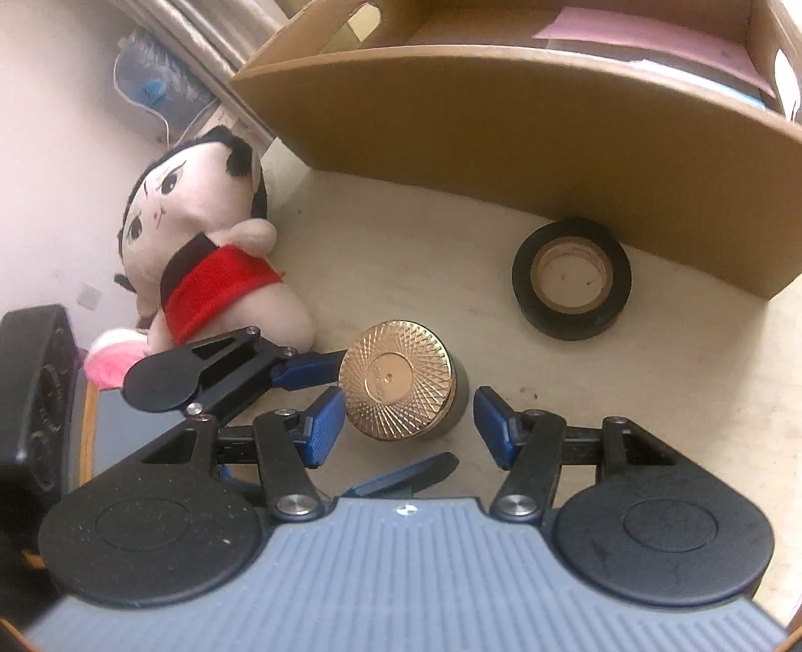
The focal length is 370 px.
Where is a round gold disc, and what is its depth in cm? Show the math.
Location: (396, 372)
Endpoints: (382, 323), (411, 436)
Size in pixels = √((411 − 382)² + (436 − 323)²) = 117 px
Physical size ≈ 5.6 cm
Depth = focal length × physical size / size in pixels = 370 × 5.6 / 117 = 17.7 cm
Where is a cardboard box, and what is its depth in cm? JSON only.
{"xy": [446, 98], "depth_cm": 16.2}
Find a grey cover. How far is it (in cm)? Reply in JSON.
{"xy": [394, 576], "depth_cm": 4.3}
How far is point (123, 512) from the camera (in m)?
0.04
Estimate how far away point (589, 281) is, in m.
0.19
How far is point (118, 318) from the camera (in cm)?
123.8
